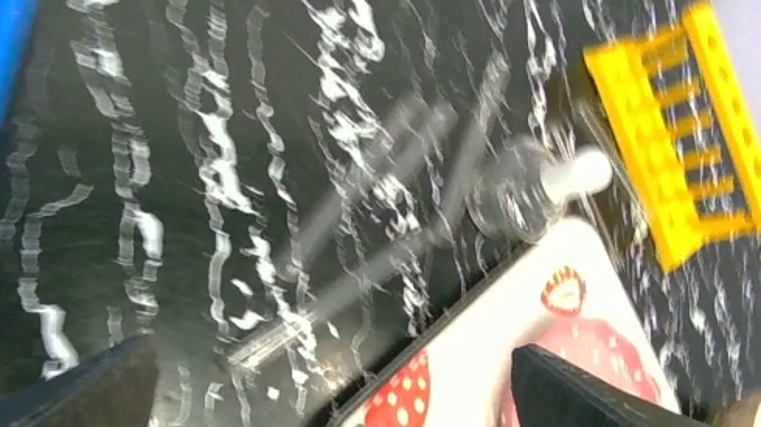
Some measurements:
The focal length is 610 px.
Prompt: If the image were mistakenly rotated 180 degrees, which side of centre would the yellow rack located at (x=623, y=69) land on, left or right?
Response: left

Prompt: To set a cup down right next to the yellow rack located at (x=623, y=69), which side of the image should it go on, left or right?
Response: right

